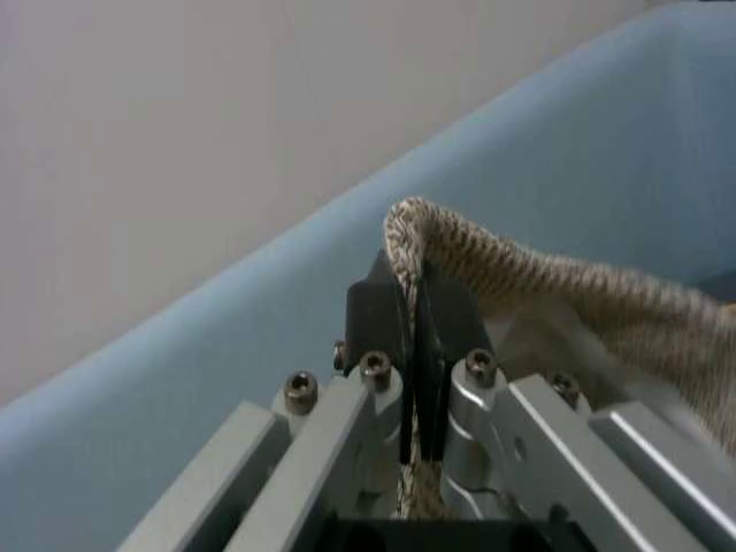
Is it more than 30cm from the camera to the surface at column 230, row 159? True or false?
True.
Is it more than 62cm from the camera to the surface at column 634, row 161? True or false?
False.
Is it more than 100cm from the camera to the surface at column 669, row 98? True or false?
False.
